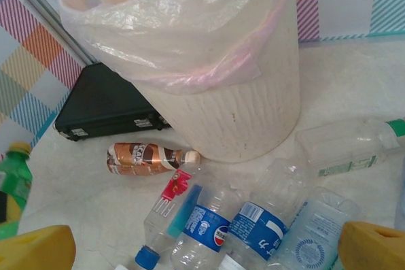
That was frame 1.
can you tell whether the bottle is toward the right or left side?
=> Left
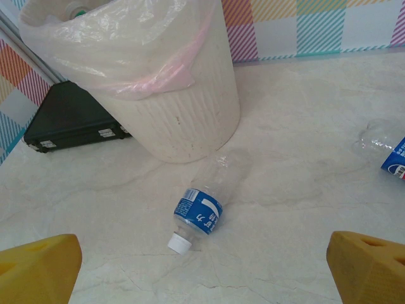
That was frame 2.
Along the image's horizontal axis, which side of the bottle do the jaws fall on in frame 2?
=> Left
